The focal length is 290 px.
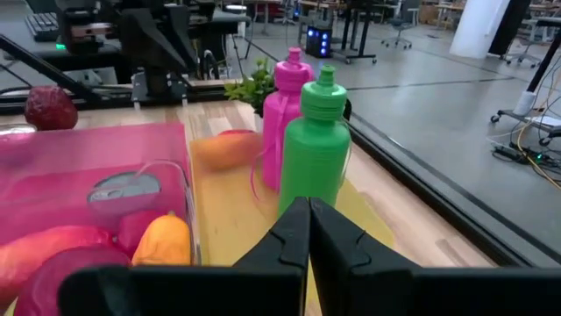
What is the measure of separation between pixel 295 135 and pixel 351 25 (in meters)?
5.89

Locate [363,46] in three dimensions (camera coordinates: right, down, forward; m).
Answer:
(1.491, -2.017, 5.113)

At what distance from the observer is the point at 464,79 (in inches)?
173.87

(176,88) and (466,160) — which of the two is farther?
(466,160)

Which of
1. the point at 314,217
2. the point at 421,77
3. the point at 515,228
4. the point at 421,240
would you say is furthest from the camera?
the point at 421,77

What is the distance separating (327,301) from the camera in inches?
3.04

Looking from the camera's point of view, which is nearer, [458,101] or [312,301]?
[312,301]

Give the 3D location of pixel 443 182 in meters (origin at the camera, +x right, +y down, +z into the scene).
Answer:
(1.166, 0.166, 2.020)

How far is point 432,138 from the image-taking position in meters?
2.63

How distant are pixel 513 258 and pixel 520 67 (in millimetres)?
6673

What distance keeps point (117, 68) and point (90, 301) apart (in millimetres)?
1083

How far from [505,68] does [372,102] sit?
3.60 m

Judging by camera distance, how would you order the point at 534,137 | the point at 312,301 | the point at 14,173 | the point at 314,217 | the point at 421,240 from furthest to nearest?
1. the point at 534,137
2. the point at 14,173
3. the point at 421,240
4. the point at 312,301
5. the point at 314,217

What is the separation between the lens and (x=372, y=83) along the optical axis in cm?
395.8

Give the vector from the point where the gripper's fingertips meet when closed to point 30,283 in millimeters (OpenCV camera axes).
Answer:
(-153, 52, 51)

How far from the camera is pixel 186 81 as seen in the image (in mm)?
740

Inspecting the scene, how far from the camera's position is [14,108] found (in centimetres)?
59.4

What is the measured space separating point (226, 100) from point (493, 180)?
2.20m

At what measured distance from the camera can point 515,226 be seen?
1.67 m

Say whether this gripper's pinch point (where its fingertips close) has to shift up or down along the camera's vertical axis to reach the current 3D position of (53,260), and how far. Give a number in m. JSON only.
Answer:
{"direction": "down", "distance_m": 0.042}

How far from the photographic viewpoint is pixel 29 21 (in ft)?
3.21

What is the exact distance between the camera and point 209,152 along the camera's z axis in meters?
0.44

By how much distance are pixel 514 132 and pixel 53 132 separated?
11.546 feet

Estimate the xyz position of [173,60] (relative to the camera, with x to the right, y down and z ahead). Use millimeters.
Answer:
(-122, -112, 323)

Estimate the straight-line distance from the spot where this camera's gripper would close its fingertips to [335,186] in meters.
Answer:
0.22

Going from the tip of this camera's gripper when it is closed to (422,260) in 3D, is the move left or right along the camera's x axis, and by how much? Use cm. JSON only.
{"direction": "right", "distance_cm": 16.2}

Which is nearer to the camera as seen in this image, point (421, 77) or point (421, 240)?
point (421, 240)
